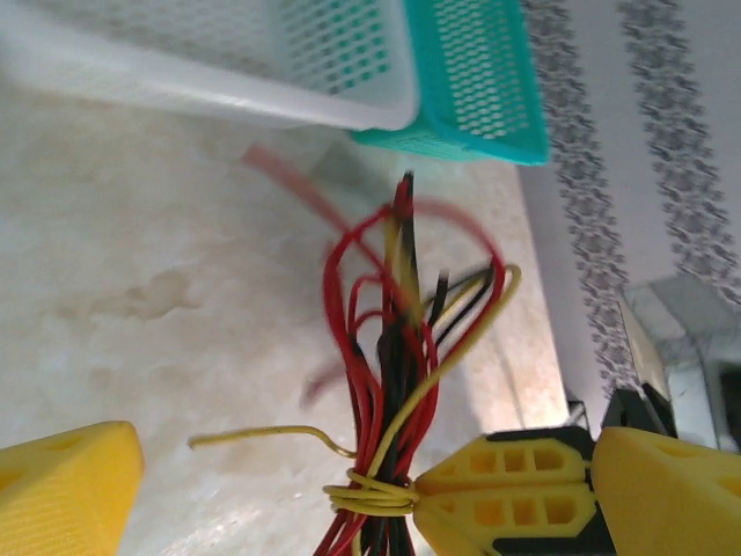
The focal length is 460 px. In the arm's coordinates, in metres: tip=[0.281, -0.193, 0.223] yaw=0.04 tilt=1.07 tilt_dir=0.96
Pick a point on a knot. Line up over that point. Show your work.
Knot: at (376, 498)
Where the gripper would land: (59, 435)
Error right in the image ≈ 0.059 m
Error up in the image ≈ -0.019 m
Image right, in the arm's axes = (cos(yaw), sin(yaw)) = (cos(0.04), sin(0.04)) = (0.999, 0.040)
Image up, in the arm's axes = (-sin(yaw), cos(yaw)) = (-0.040, 0.999)
Move = error right × image right + error up × image up = 0.059 × (0.999, 0.040) + (-0.019) × (-0.040, 0.999) = (0.060, -0.017) m
Target = tip + move = (0.281, -0.193) + (0.060, -0.017) = (0.341, -0.210) m
Length of the move = √(0.060² + (-0.017)²) = 0.062 m
Lined up before moving (within 0.02 m)? 0.062 ≥ 0.02, so no
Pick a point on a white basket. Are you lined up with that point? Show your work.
White basket: at (273, 63)
Where the gripper would land: (59, 435)
Error right in the image ≈ 0.090 m
Error up in the image ≈ 0.284 m
Image right, in the arm's axes = (cos(yaw), sin(yaw)) = (cos(0.04), sin(0.04)) = (0.999, 0.040)
Image up, in the arm's axes = (-sin(yaw), cos(yaw)) = (-0.040, 0.999)
Move = error right × image right + error up × image up = 0.090 × (0.999, 0.040) + 0.284 × (-0.040, 0.999) = (0.079, 0.287) m
Target = tip + move = (0.281, -0.193) + (0.079, 0.287) = (0.360, 0.094) m
Length of the move = √(0.079² + 0.287²) = 0.298 m
Lined up (within 0.02 m)? 0.298 ≥ 0.02, so no
